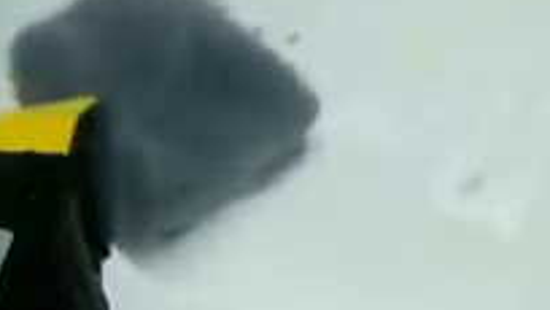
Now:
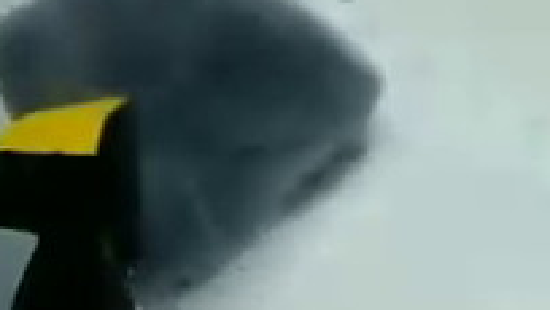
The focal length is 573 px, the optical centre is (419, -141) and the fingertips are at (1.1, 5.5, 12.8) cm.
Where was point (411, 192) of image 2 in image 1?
[338, 208]
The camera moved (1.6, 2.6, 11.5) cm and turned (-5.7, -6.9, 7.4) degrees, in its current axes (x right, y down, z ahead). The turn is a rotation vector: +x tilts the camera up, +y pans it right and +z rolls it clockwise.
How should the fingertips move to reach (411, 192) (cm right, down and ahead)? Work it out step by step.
In image 1: (338, 208)
Lens distortion: too large to triangulate
Estimated depth ≈ 26.9 cm
Right of the camera ≈ -0.4 cm
Down from the camera ≈ 17.8 cm
From the fingertips = (right, down, depth) − fingertips = (-0.4, 17.8, 26.9) − (1.1, 5.5, 12.8) = (-1.5, 12.3, 14.1) cm
Is that point where the fingertips would close? no
